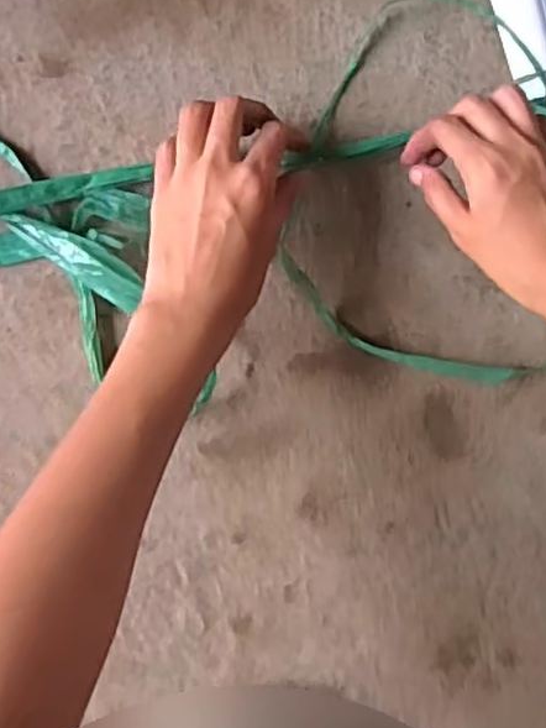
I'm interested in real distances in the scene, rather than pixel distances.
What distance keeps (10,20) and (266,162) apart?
0.623 ft

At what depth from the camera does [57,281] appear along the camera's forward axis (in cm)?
47.8

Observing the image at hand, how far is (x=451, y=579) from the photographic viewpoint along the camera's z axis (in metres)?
0.507

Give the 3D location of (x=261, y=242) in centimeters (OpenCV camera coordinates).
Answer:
(-0.6, -6.3, 40.8)

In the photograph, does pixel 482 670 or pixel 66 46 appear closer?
pixel 66 46

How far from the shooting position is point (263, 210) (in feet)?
1.315

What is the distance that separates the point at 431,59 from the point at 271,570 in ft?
1.067

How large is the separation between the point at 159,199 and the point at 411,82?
174mm

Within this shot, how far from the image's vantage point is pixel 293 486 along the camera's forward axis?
1.631 ft

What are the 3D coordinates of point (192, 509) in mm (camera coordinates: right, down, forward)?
(-46, 84, 497)

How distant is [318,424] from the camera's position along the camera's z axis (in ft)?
1.612

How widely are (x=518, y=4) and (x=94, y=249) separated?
28.8 centimetres

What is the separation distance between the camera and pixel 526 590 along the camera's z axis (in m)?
0.507

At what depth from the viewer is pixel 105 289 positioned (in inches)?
18.17

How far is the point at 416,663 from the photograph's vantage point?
511 mm

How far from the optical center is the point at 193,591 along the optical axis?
19.82 inches

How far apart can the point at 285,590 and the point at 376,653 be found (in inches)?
2.67

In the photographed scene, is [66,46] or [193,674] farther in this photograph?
[193,674]

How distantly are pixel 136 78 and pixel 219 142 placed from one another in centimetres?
10.0

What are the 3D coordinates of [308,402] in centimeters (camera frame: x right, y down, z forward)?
(2.2, 2.1, 48.8)
